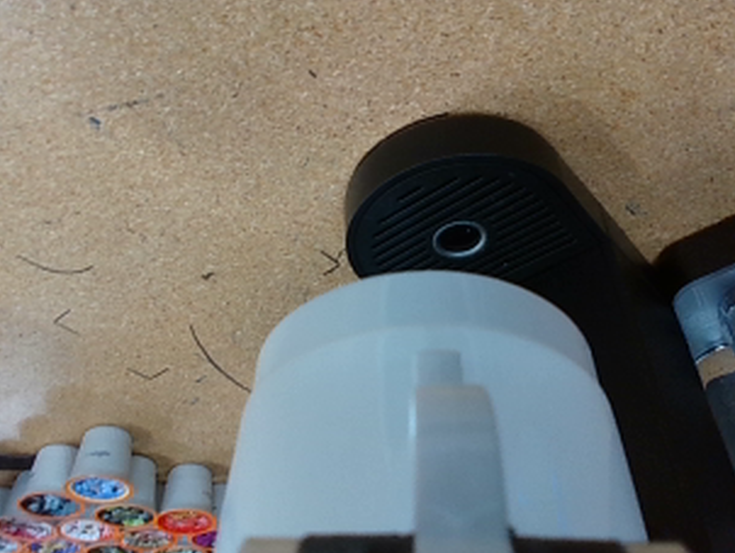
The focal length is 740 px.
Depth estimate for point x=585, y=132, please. About 36.8 cm.
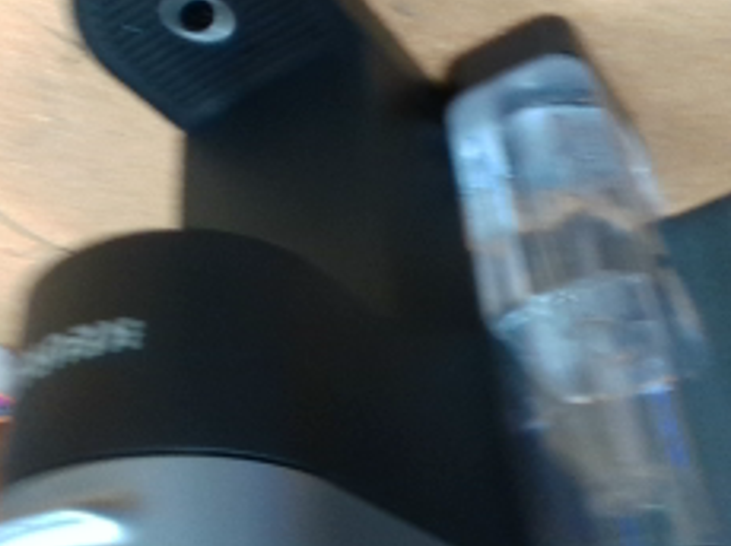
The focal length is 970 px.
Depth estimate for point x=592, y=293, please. About 42.8 cm.
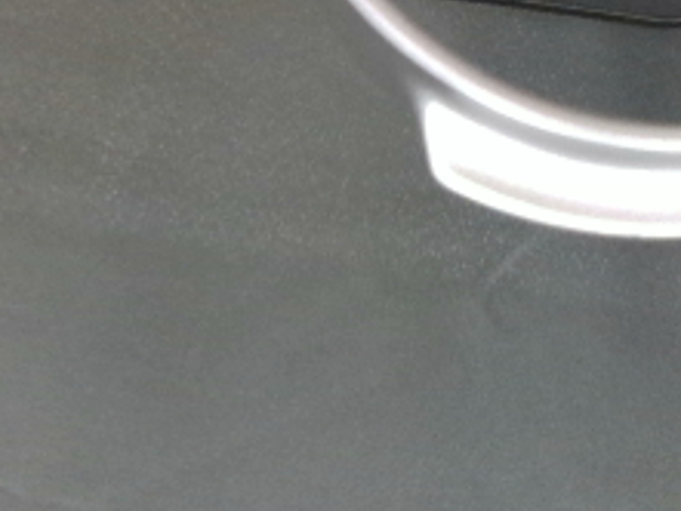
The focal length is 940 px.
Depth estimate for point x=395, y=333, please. About 35.0 cm.
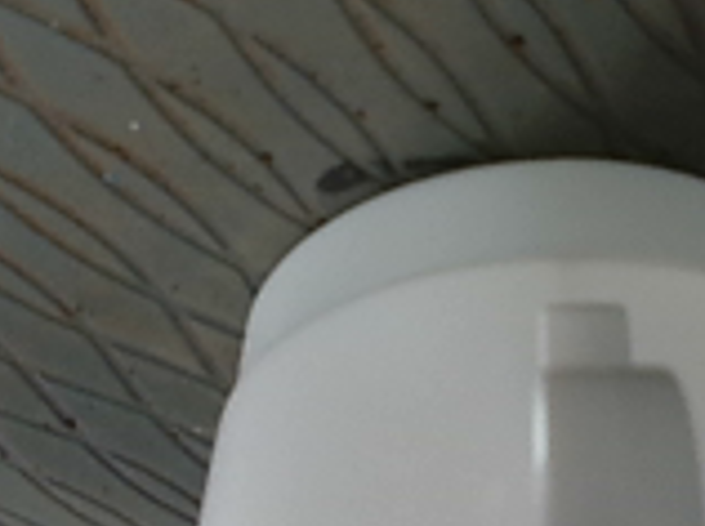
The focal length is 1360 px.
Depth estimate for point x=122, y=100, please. About 11.6 cm.
